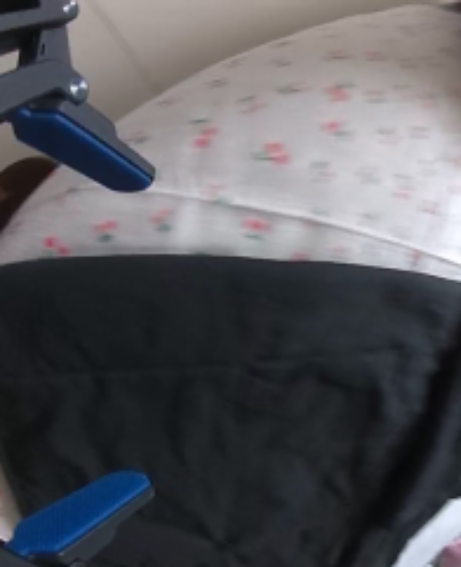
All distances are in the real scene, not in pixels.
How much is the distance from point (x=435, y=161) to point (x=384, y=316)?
Best guess: 0.149 metres.
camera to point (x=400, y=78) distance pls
About 0.212 metres.
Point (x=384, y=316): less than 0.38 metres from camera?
Yes.
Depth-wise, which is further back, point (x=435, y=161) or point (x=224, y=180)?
Point (x=435, y=161) is farther.
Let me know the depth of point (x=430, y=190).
0.249 metres from the camera.
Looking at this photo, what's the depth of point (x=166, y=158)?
Close to 0.184 metres.
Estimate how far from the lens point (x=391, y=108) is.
Looks like 0.216 metres.
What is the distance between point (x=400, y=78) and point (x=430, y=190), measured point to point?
That's roughly 0.103 metres.
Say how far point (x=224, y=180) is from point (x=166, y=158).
Close to 0.037 metres.
